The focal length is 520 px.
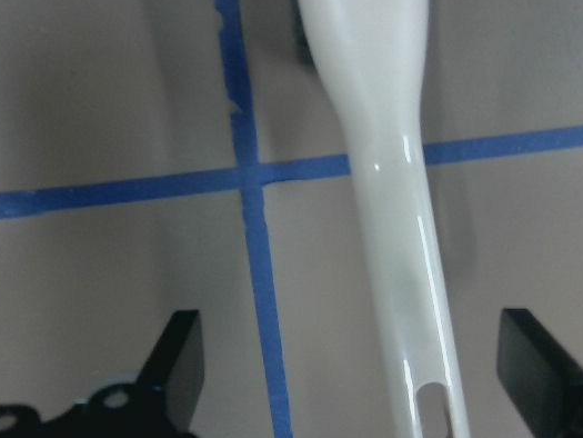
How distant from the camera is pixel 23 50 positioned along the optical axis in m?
0.19

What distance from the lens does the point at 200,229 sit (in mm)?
228

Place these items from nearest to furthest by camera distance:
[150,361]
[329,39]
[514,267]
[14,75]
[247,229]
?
[150,361] → [329,39] → [14,75] → [247,229] → [514,267]

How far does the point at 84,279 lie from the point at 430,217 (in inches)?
6.04

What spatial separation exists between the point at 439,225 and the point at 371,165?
0.09m

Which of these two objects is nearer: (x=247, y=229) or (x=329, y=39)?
(x=329, y=39)

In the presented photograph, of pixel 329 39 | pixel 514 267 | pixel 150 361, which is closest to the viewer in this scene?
pixel 150 361

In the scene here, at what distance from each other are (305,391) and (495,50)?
0.19 metres

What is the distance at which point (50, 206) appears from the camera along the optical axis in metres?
0.22

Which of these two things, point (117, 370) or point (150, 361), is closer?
point (150, 361)

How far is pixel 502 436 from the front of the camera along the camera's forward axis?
295 mm

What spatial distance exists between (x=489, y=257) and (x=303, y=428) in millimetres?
132

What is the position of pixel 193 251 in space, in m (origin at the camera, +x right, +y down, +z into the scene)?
(-0.043, 0.014, 0.232)

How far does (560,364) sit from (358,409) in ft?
0.60

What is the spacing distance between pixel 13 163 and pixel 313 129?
0.394 feet

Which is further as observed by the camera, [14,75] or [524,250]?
[524,250]

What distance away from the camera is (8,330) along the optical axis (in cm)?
24.0

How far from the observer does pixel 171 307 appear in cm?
24.3

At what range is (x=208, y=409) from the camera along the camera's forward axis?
269mm

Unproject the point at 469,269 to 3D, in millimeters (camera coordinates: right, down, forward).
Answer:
(86, 24, 248)

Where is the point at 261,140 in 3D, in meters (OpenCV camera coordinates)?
(-0.012, -0.032, 0.214)

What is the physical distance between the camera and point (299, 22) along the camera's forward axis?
0.643 feet

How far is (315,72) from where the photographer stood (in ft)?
0.67
